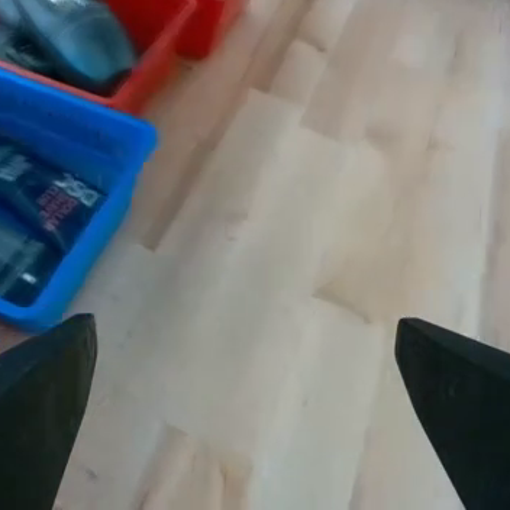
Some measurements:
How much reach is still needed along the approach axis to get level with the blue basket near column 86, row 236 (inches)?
3.4
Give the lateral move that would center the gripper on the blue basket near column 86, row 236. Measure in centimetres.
left: 5.9
